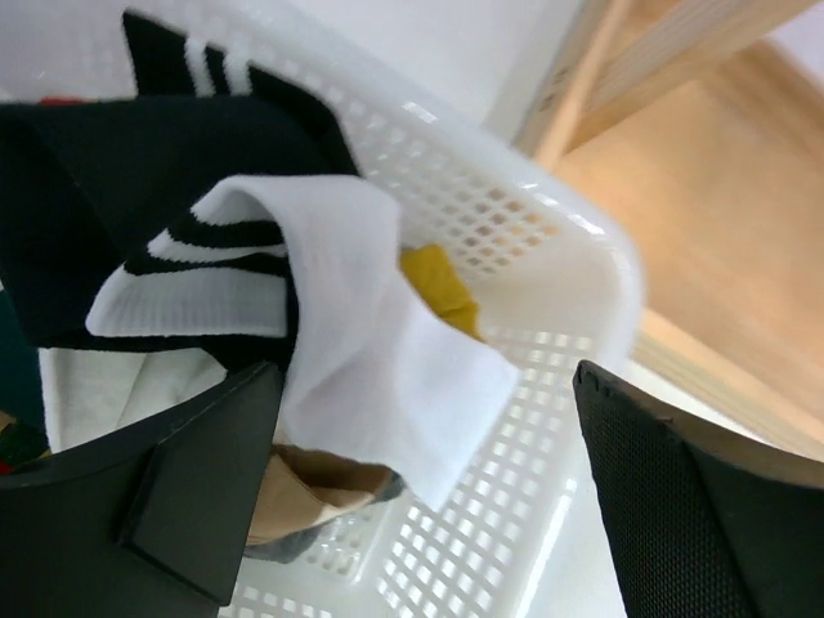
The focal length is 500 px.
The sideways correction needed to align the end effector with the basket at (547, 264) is 0.06 m right.
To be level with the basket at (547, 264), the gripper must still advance 0.10 m.
